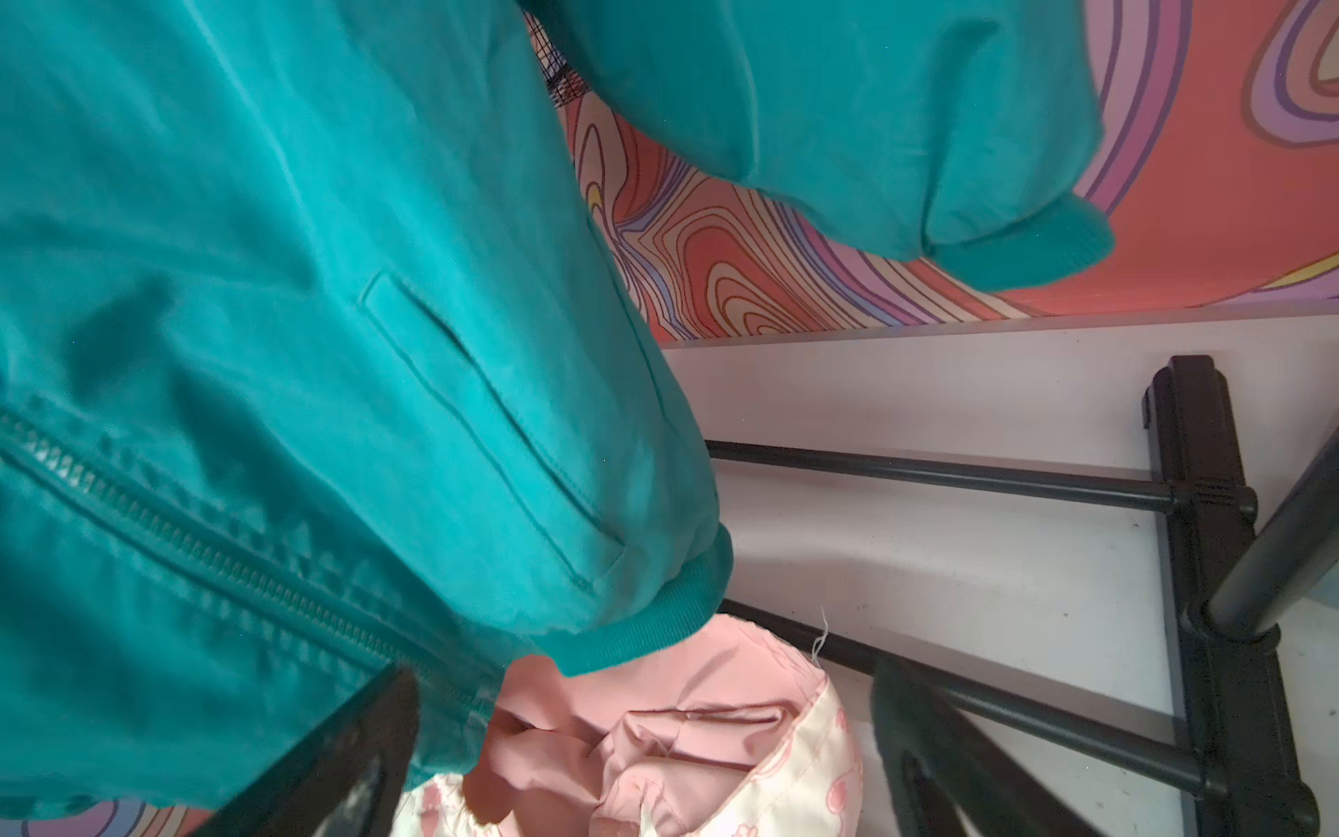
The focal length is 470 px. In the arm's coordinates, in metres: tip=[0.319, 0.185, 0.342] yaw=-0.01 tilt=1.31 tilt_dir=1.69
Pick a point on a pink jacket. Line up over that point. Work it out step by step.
Pink jacket: at (689, 754)
Spot straight below the gripper: below the picture
Gap right in the picture ≈ -0.075 m
Gap up in the picture ≈ 0.042 m
Picture right, in the arm's axes = (cos(yaw), sin(yaw)) = (cos(-0.01), sin(-0.01)) = (1.000, -0.010)
Picture up, in the arm's axes = (-sin(yaw), cos(yaw)) = (0.010, 1.000)
Move = gap right × picture right + gap up × picture up = -0.075 × (1.000, -0.010) + 0.042 × (0.010, 1.000) = (-0.075, 0.043) m
Goal = tip + move = (0.319, 0.185) + (-0.075, 0.043) = (0.244, 0.228) m
Length of the move = √((-0.075)² + 0.043²) = 0.086 m
Lined up already (within 0.02 m)? 0.086 ≥ 0.02, so no
